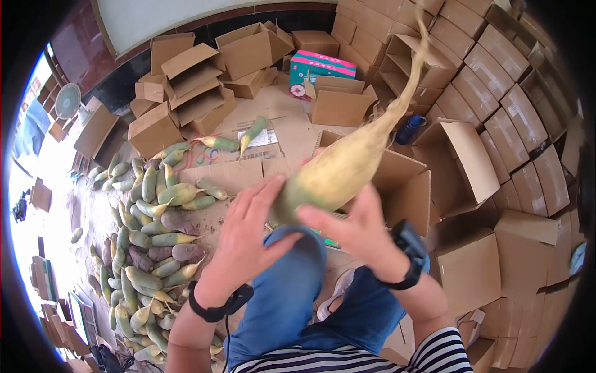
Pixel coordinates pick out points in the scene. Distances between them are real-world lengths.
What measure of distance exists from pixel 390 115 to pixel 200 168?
0.821 m

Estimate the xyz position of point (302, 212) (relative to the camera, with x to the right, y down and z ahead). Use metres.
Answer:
(0.002, 0.021, 0.177)

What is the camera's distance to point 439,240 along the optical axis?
829 mm

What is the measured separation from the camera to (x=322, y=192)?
160 millimetres

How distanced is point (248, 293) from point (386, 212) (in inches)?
25.23

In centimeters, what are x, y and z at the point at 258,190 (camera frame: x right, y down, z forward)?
(-4.7, 0.2, 20.9)

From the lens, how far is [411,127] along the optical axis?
0.886 metres

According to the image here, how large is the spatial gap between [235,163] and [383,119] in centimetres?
77.1

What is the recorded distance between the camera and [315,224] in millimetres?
176

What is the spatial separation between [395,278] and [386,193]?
1.871 ft

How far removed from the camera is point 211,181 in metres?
0.771

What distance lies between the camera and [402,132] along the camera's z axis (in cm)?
91.5

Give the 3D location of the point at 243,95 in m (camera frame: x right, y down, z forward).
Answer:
(-0.318, -0.520, 0.946)

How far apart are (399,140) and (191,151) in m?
1.133

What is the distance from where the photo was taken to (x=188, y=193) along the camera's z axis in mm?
675

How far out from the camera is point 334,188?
15.3 centimetres

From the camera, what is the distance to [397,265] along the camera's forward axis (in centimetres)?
19.5
